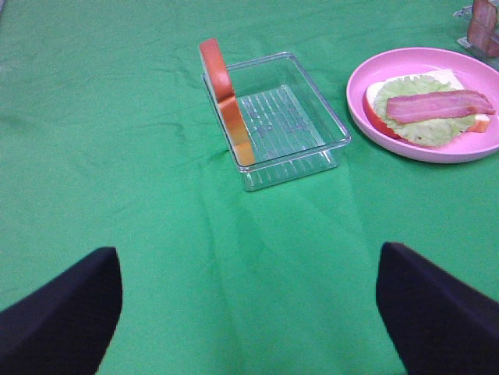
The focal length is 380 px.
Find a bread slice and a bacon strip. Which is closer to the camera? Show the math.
Bread slice: at (444, 76), depth ~ 53.2 cm
Bacon strip: at (458, 103), depth ~ 47.2 cm
Depths: 47.2 < 53.2
Closer: bacon strip
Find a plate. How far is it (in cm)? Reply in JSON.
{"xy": [475, 74], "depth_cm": 53.4}
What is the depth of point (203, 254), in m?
0.40
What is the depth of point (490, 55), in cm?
58.2
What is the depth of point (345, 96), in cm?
55.1
